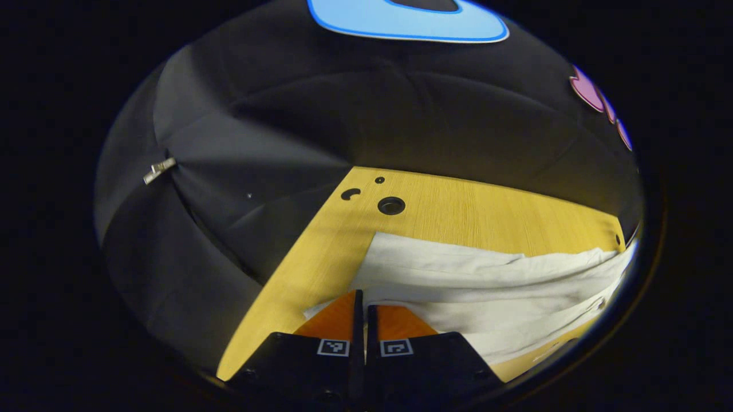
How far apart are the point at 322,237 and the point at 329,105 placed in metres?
0.262

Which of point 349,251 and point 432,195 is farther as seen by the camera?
point 432,195

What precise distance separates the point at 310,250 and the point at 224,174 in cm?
32.4

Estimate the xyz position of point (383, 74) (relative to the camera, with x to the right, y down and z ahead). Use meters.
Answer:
(0.024, -0.216, 0.191)

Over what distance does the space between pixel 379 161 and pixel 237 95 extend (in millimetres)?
377

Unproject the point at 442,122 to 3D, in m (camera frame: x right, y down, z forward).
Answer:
(0.121, -0.155, 0.242)

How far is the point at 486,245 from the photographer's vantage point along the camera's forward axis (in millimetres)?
237

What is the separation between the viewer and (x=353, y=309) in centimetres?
11.6

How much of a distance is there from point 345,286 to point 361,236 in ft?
0.320

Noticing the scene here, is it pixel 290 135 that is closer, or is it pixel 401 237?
pixel 401 237

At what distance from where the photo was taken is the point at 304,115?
30.1 cm

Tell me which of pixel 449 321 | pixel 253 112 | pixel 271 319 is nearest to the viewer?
pixel 449 321

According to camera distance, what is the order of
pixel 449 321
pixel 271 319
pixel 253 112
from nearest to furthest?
pixel 449 321 < pixel 271 319 < pixel 253 112

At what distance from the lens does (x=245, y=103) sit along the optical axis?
0.886 ft

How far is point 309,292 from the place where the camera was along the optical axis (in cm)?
22.0

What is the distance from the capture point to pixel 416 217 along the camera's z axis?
0.302 metres

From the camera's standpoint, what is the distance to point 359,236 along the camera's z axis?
289 mm

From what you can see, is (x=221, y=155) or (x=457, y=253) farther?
(x=221, y=155)

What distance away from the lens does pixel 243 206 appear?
427 millimetres

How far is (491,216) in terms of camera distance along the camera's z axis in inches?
10.85

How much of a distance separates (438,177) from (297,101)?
339 mm

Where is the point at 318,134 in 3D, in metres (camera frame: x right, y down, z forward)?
(-0.099, -0.176, 0.345)

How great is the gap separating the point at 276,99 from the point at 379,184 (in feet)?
0.980
